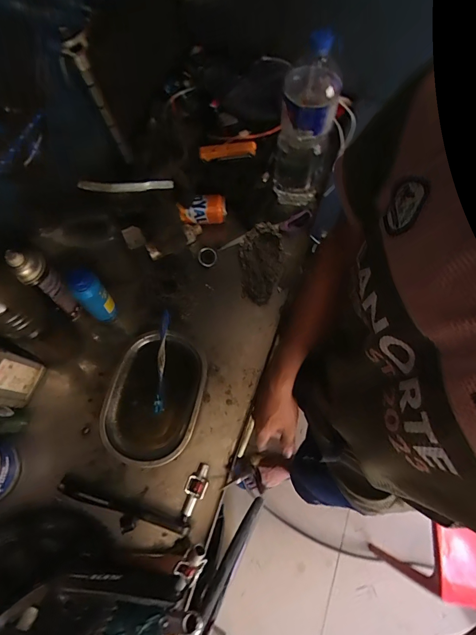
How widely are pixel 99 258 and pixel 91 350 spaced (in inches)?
6.64

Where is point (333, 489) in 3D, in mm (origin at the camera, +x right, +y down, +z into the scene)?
(200, 359, 739)

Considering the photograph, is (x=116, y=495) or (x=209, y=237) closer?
(x=116, y=495)

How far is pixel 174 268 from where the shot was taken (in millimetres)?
688

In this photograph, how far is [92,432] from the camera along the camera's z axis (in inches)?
23.39

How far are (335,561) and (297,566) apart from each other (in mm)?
137

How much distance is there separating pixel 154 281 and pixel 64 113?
0.294 metres

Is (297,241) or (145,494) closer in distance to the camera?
(145,494)

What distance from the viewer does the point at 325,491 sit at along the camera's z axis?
2.454 ft

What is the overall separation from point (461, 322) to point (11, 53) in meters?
0.537

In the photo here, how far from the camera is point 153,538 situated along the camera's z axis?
0.548 metres

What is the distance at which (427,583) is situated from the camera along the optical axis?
0.904 meters

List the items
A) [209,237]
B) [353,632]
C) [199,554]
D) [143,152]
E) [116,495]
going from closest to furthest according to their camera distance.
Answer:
[199,554] < [116,495] < [143,152] < [209,237] < [353,632]

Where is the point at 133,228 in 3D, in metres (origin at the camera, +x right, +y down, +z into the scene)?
(-0.216, -0.184, 0.731)

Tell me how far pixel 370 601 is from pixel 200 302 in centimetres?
124.0

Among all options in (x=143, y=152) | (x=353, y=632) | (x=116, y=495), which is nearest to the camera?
(x=116, y=495)

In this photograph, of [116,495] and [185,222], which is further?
[185,222]

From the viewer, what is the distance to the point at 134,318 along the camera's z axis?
66.0 centimetres

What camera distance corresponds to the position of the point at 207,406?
603 millimetres

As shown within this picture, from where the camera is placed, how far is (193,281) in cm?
68.3

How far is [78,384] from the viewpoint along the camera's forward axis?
0.627 metres

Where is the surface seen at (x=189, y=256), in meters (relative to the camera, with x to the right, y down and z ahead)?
(-0.097, -0.120, 0.706)

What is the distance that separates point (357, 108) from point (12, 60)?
71.2 centimetres
